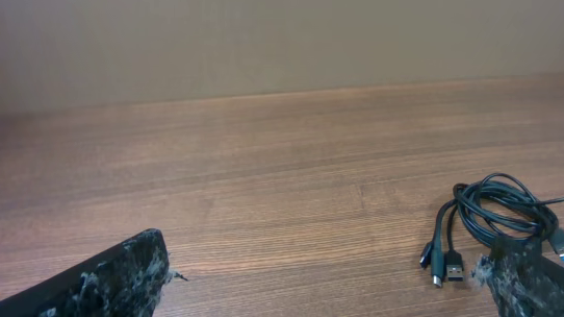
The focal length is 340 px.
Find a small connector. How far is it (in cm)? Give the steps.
Pixel: (453, 258)
Opposite edges: (454, 251), (454, 281)
Apparent size = 281 - 251 = 30 px
Real size ≈ 2.4 cm
Distance from the camera = focal length * real size / apparent size = 340 * 2.4 / 30 = 27.2 cm
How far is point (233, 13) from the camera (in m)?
0.55
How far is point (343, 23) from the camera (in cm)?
57.5
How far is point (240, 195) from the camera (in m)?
0.38
